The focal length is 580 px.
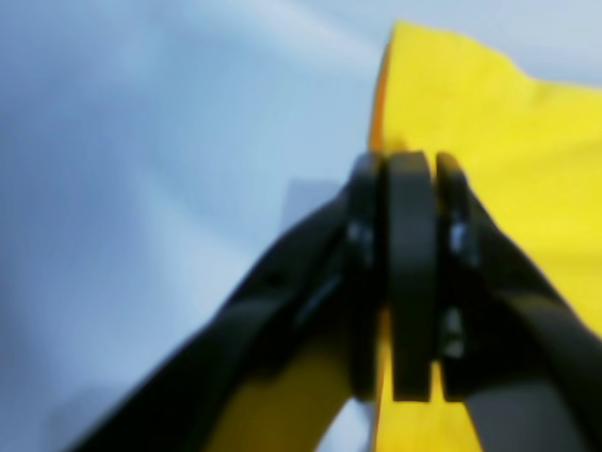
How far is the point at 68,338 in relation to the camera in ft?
0.765

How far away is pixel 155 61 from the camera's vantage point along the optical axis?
0.833 ft

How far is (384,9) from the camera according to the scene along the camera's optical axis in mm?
233

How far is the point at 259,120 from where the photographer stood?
9.25 inches

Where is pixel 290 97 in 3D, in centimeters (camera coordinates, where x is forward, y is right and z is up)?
(23.4, -0.3, 5.2)

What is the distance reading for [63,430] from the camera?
225 mm

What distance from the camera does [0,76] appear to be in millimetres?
271

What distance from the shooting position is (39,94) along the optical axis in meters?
0.264

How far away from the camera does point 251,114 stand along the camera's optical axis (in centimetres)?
23.6

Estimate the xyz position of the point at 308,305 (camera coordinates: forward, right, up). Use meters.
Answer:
(0.082, 0.001, -0.011)

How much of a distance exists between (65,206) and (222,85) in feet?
0.254

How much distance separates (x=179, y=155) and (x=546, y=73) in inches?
5.83

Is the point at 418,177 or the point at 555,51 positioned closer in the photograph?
the point at 418,177

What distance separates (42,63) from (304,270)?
0.226 meters

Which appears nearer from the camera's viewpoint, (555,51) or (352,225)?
(352,225)

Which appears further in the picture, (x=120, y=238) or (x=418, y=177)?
(x=120, y=238)

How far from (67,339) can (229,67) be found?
0.397 ft

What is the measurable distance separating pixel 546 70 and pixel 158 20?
16.5 centimetres

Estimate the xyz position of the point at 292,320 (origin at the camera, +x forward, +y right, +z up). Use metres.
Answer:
(0.079, -0.001, -0.012)

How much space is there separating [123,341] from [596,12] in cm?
22.1

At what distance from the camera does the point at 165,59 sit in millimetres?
253
